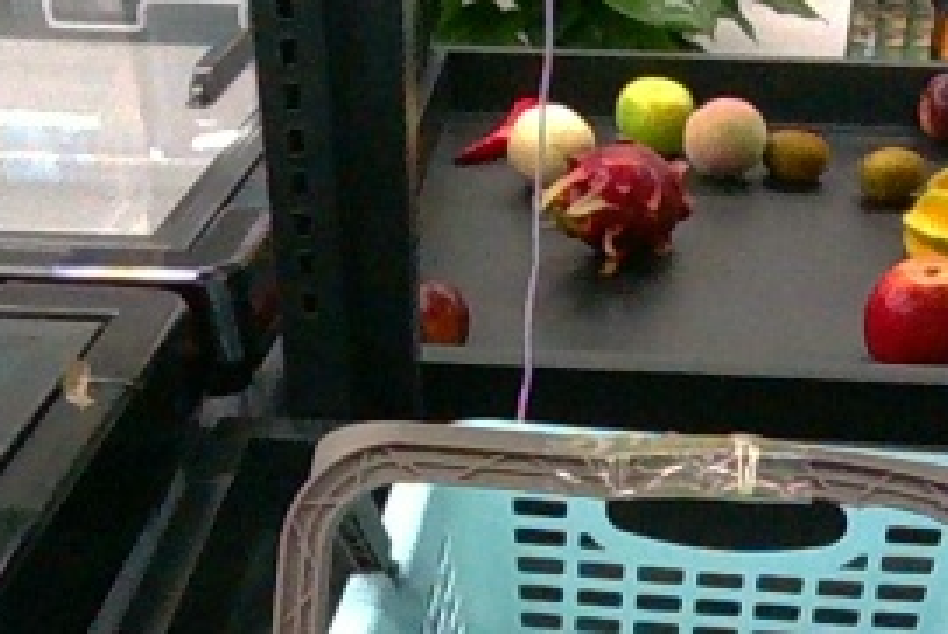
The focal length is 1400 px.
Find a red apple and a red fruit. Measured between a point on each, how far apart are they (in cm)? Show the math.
Red apple: at (925, 302), depth ≈ 110.0 cm
Red fruit: at (620, 197), depth ≈ 124.2 cm
Offset across the image ≈ 26.2 cm
Depth offset = 124.2 - 110.0 = 14.2 cm
Straight-line distance = sqrt(offset across the image^2 + depth offset^2) = sqrt(26.2^2 + 14.2^2) = 29.8 cm
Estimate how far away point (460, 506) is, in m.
0.648
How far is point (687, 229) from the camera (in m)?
1.371
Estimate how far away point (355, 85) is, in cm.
84.9
